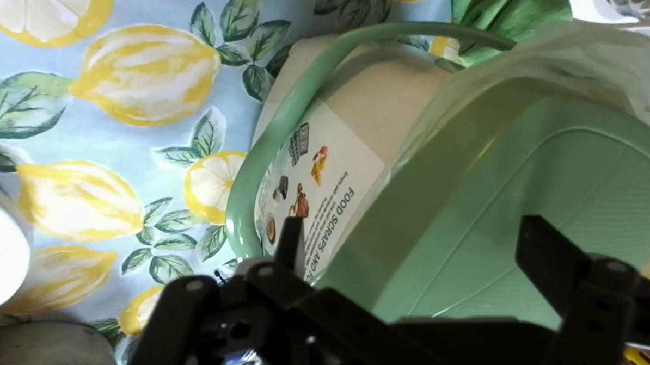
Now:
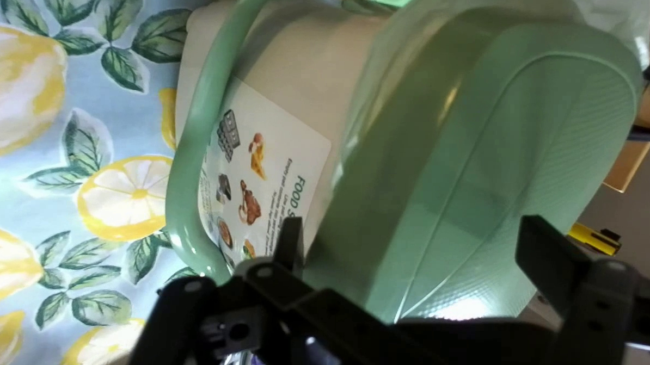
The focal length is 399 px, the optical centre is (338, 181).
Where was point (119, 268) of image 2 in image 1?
[195, 242]
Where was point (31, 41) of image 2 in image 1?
[201, 47]
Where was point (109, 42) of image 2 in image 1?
[253, 61]
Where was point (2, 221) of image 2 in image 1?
[131, 177]
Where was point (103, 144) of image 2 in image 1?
[218, 135]
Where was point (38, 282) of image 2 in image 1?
[136, 235]
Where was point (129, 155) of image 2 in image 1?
[235, 149]
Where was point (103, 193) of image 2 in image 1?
[205, 174]
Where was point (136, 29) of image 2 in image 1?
[274, 53]
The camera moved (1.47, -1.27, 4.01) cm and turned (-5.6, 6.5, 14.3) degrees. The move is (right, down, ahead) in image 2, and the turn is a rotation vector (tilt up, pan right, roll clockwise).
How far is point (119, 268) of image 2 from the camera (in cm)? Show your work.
Match in image 1: (195, 242)
Lens distortion: small
Without the rotation = (195, 242) rotated by (5.6, -6.5, -14.3) degrees = (160, 245)
Shift in x = 160 − 119 = 41 px
Pixels from centre = 160 − 338 = -178 px
Depth = (focal length × move right − pixels from centre × move ahead) / shift = (399 × 1.47 − (-178) × 4.01) / 41 = (586.53 − (-713.78)) / 41 = 1300.31 / 41 = 31.7 cm
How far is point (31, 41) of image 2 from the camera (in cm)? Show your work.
Match in image 1: (201, 47)
Lens distortion: small
Without the rotation = (201, 47) rotated by (5.6, -6.5, -14.3) degrees = (105, 42)
Shift in x = 105 − 31 = 74 px
Pixels from centre = 105 − 338 = -233 px
Depth = (focal length × move right − pixels from centre × move ahead) / shift = (399 × 1.47 − (-233) × 4.01) / 74 = (586.53 − (-934.33)) / 74 = 1520.86 / 74 = 20.6 cm
